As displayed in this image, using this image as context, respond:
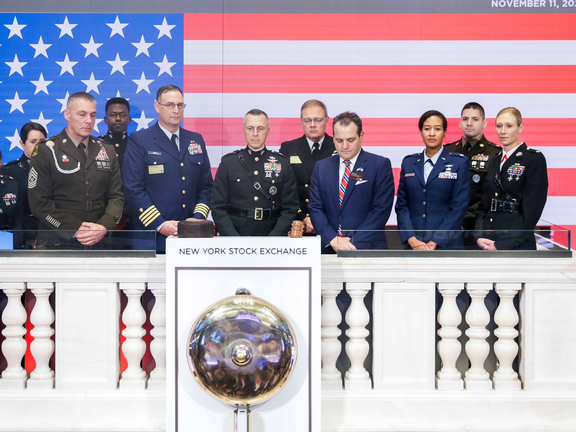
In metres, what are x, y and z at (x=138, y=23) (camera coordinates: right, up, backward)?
(-1.09, 1.40, -4.18)

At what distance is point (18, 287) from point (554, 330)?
189 cm

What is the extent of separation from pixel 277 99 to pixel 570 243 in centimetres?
261

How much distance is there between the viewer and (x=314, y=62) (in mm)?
4287

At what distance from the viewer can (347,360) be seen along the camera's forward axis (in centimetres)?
222

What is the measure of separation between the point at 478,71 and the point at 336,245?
2.67 m

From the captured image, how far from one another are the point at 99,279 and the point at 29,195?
1735 millimetres

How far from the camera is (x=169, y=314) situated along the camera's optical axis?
1.78 meters

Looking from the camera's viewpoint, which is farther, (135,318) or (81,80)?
(81,80)

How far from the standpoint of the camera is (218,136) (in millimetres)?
4230

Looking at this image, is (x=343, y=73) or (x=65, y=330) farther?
(x=343, y=73)

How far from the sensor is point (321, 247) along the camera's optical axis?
236 cm

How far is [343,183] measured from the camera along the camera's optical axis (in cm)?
342

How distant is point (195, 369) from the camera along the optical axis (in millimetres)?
1668

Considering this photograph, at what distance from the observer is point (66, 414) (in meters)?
2.02

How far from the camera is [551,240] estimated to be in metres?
2.12

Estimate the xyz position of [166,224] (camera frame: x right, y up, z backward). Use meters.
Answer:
(-0.77, -0.06, -3.63)

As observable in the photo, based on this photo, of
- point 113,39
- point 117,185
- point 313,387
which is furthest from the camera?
point 113,39

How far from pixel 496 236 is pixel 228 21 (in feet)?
9.28

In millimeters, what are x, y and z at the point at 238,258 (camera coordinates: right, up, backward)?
(-154, -131, -1797)

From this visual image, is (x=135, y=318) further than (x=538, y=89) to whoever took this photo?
No

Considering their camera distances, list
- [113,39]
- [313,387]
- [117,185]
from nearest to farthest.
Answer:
[313,387] < [117,185] < [113,39]

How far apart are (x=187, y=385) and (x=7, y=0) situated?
3.57m
